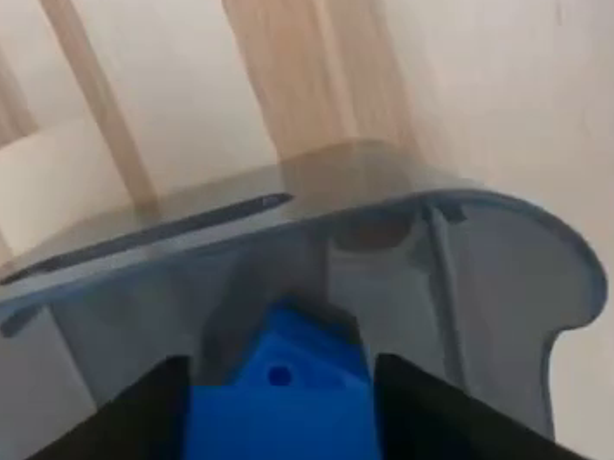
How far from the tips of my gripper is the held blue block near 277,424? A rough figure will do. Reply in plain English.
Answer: My estimate: 15 millimeters.
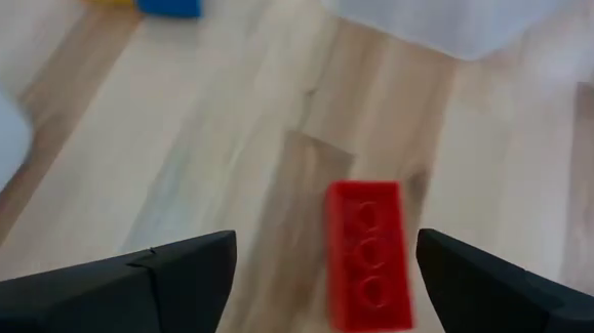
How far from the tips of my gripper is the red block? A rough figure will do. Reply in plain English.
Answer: My estimate: 47 millimeters.
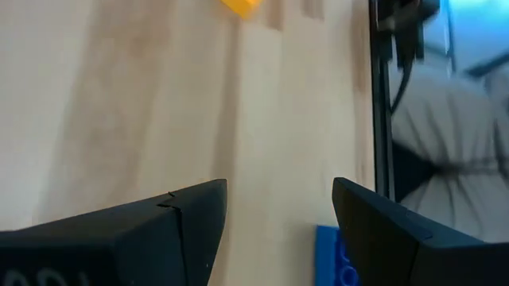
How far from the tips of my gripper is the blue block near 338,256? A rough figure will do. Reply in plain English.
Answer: My estimate: 99 millimeters.
